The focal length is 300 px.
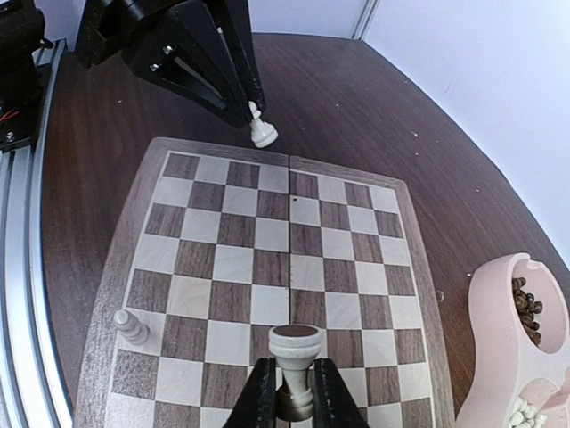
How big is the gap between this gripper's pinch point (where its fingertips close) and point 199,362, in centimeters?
11.3

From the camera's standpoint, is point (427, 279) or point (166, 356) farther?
point (427, 279)

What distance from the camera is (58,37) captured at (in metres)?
0.394

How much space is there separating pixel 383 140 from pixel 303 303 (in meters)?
0.295

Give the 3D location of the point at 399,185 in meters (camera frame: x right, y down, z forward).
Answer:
(0.127, -0.029, 0.332)

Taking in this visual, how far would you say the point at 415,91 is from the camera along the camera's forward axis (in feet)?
1.916

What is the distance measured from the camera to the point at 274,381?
0.255ft

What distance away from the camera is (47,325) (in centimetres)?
17.4

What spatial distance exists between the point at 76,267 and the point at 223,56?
20.5 cm

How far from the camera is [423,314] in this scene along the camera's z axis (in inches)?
9.46

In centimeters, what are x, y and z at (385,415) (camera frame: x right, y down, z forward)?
(7.1, 15.0, 18.1)

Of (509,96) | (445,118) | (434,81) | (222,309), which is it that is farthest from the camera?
(434,81)

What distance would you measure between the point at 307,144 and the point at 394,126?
7.11 inches

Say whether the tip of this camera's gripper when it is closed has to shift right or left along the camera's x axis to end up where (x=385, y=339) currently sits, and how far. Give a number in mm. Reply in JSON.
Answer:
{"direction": "right", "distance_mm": 75}

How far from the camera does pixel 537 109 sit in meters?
0.412

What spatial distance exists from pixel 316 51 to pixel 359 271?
0.495 meters

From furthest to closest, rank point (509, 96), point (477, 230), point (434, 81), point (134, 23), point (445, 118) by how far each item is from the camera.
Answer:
1. point (434, 81)
2. point (445, 118)
3. point (509, 96)
4. point (477, 230)
5. point (134, 23)

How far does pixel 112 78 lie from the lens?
1.188 feet

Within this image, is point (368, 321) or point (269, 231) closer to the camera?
point (368, 321)

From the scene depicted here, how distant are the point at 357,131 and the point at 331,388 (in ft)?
1.286

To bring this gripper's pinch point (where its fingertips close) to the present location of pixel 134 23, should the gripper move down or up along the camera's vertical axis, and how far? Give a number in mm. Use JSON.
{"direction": "up", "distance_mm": 135}

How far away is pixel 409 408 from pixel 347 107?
41.4cm

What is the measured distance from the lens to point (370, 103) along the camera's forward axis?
48.2 cm

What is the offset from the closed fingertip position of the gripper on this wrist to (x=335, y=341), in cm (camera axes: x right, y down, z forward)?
(3.3, 4.1, 11.7)

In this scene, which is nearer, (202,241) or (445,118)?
(202,241)

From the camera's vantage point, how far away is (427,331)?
232 mm

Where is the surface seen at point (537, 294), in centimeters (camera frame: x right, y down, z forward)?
(32.5, 10.9, 29.2)
